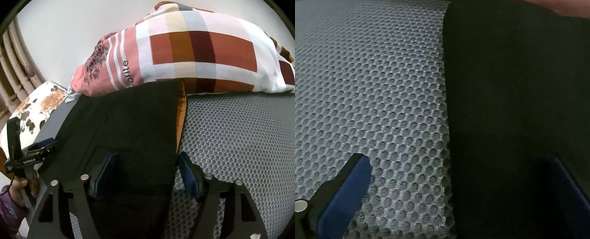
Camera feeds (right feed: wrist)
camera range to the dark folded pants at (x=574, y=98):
127 mm.
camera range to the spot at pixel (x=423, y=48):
181 mm.
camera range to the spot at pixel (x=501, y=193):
106 mm.
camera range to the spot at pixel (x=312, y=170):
121 mm.
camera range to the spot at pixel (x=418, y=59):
171 mm.
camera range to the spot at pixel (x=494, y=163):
113 mm.
